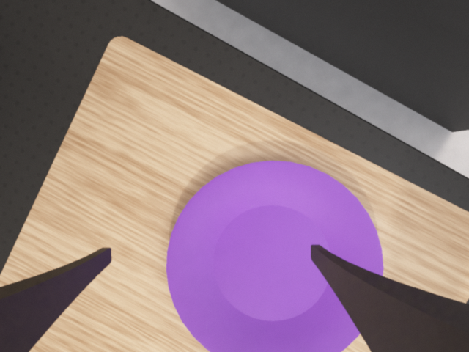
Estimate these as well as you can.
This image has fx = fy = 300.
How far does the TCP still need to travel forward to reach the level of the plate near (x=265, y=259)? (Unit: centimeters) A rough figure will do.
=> Around 14 centimeters forward.
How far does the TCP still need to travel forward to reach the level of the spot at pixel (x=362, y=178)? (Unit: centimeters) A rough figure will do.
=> Around 14 centimeters forward.
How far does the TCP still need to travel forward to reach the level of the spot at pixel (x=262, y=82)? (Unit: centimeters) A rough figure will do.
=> Around 15 centimeters forward.
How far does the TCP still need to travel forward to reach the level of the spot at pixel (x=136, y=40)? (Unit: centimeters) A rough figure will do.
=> Around 15 centimeters forward.
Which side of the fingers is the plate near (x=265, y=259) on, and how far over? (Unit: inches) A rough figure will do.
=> Best guess: 2 inches right.
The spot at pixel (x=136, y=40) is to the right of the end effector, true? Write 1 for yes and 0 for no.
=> 0
